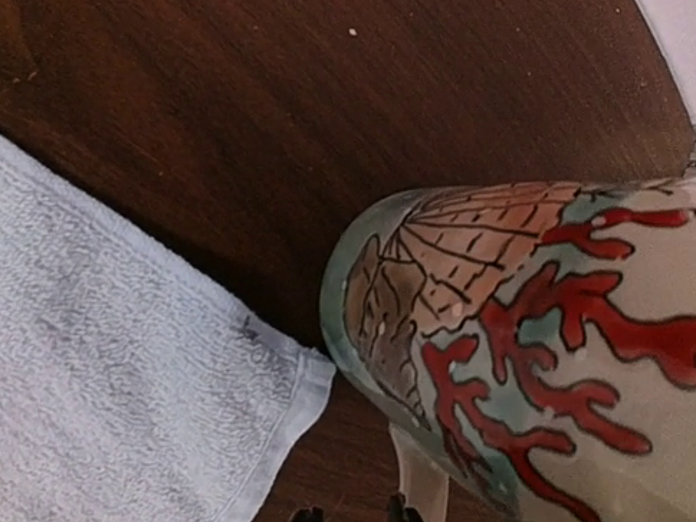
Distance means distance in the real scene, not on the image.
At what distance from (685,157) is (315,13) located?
0.267 m

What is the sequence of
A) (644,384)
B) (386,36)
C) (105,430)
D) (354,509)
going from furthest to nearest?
(354,509), (386,36), (105,430), (644,384)

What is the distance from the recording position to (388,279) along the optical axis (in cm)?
11.6

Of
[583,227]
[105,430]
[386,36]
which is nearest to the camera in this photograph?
[583,227]

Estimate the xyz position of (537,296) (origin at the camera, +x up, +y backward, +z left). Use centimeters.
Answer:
(-0.6, -7.6, -3.1)

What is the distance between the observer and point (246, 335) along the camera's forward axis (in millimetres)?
144

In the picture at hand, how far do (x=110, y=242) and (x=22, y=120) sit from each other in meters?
0.042

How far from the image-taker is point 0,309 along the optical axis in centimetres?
10.9

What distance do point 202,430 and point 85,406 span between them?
38mm

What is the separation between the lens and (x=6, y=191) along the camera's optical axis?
10.6cm

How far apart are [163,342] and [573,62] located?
8.15 inches

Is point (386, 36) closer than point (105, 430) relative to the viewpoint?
No

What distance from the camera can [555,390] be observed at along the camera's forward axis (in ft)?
0.218

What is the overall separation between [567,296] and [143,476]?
0.441ft

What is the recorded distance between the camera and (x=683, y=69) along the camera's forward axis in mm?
263

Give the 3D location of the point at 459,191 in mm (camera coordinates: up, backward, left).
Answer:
(18, -127, -30)

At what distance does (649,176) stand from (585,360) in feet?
0.779

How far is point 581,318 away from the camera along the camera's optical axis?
67 mm

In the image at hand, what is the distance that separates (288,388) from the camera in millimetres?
154

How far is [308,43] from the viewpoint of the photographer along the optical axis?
0.140 m

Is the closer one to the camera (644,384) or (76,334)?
(644,384)

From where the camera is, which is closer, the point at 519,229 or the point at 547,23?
the point at 519,229

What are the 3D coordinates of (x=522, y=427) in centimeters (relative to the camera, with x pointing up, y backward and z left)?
(-2.6, -7.1, -2.8)
